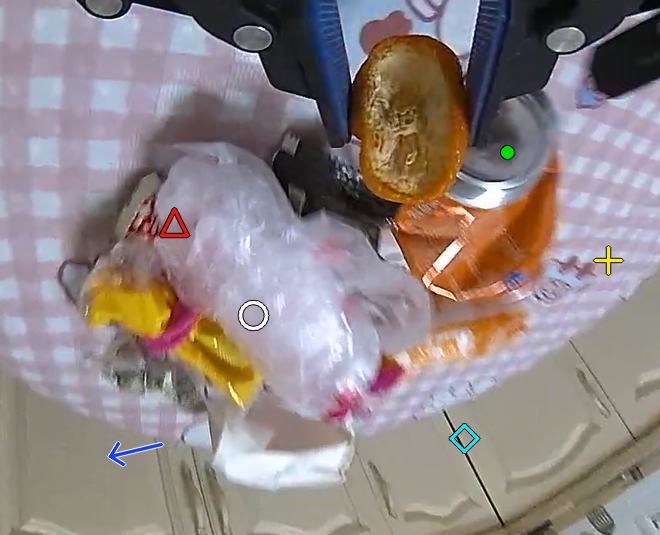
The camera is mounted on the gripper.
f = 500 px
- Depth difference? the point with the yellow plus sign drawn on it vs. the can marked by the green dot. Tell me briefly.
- Close to 0.176 meters.
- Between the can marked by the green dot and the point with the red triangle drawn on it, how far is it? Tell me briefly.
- My estimate is 0.121 meters.
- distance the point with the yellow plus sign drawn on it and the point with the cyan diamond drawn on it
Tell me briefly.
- roughly 1.106 meters
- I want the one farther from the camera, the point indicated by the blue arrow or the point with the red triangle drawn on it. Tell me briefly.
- The point indicated by the blue arrow lies farther out.
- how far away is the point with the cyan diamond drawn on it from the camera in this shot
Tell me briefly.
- I'd say 1.326 meters.
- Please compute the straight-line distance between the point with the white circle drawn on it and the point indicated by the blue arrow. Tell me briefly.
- Best guess: 0.713 meters.
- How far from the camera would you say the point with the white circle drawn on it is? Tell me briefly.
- It's about 0.170 meters away.
